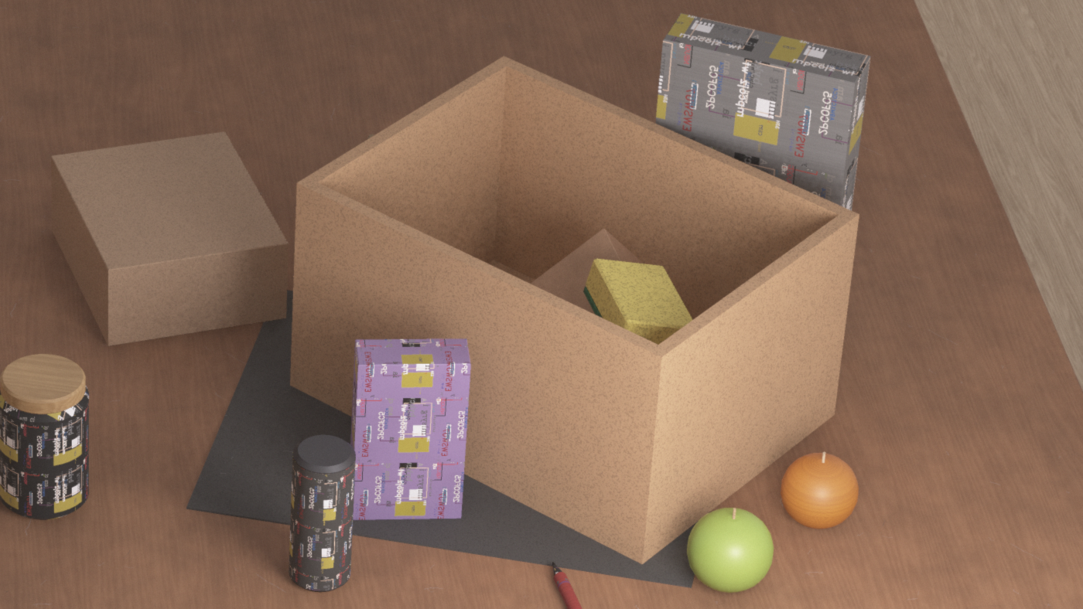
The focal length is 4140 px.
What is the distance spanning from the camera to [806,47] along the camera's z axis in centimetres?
375.2

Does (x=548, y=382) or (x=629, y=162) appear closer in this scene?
(x=548, y=382)

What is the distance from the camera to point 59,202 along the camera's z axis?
3921 millimetres

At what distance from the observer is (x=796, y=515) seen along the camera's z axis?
11.926 ft

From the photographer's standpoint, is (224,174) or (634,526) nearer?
(634,526)

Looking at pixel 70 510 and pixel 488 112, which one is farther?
pixel 488 112

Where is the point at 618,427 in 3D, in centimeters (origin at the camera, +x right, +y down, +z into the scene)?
(6.6, 10.6, 354.2)

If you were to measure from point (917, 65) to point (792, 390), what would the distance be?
730 mm

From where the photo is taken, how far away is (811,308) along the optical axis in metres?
3.674

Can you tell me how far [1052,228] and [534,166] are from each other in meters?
1.820

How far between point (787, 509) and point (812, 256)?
22.4 cm

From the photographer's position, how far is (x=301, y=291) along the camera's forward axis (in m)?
3.722

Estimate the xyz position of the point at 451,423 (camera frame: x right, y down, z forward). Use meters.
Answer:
(-0.078, 0.103, 3.575)

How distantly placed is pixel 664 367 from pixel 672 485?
145mm

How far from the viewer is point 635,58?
431.4 centimetres

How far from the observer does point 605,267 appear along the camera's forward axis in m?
3.638

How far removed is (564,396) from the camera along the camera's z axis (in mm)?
3567
